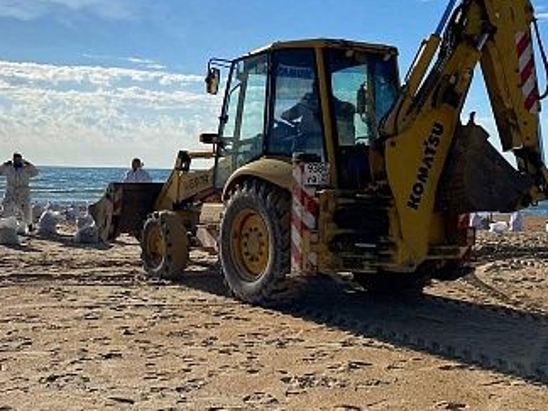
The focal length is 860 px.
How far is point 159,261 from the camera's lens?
10.4m

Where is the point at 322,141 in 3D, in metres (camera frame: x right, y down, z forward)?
(0.45, -0.61, 8.17)

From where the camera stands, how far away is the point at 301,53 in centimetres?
841

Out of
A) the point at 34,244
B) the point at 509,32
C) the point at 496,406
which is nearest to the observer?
the point at 496,406

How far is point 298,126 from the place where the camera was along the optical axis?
8449mm

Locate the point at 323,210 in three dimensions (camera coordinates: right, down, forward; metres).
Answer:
(0.44, 0.05, 7.68)

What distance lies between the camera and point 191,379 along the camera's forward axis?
5.38m

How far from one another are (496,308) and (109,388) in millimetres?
4744

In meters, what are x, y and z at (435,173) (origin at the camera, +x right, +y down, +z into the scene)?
(1.42, -0.28, 7.62)

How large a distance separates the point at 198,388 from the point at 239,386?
256mm

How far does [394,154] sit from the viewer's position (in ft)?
24.3

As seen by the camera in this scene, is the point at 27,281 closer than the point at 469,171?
No

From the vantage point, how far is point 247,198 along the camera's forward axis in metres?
8.40

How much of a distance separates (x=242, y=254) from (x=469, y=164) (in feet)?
8.17

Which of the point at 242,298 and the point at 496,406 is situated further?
the point at 242,298

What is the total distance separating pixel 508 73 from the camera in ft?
24.1

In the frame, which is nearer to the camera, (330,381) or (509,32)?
(330,381)

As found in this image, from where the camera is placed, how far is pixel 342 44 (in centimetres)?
831

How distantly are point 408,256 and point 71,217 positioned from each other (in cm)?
1537

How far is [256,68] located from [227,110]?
75 centimetres

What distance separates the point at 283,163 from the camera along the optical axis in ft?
27.4

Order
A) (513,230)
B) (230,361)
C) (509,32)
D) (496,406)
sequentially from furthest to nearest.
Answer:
(513,230) > (509,32) > (230,361) > (496,406)

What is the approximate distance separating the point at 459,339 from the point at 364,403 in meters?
2.23
